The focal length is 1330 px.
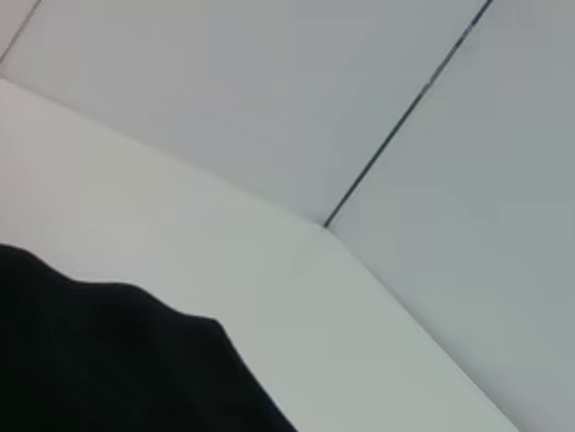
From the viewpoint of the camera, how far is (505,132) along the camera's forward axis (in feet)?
3.890

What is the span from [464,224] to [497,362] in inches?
5.23

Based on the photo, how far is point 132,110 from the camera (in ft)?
3.593

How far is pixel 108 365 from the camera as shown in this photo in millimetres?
672

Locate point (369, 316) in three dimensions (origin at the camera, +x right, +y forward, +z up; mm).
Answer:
(68, 1109, -84)

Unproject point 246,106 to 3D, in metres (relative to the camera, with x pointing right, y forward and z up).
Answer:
(-0.034, 1.153, 0.092)

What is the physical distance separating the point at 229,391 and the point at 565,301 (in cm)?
45.3

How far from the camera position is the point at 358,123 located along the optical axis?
4.037 feet

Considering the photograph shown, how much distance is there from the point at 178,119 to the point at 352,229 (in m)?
0.233

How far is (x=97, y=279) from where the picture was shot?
0.790 metres

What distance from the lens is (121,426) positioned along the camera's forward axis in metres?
0.622

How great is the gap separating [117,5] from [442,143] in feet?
1.117

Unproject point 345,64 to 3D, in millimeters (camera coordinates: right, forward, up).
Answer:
(51, 1181, 131)

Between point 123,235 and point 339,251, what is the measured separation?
1.258ft

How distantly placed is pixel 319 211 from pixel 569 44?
11.07 inches

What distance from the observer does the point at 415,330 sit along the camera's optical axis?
1.169 m

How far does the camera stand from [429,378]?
41.75 inches

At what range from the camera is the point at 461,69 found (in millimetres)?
1231
